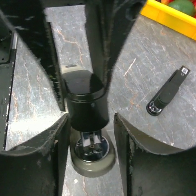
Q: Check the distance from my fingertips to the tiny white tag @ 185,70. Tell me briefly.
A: About 0.341 m from the tiny white tag @ 185,70.
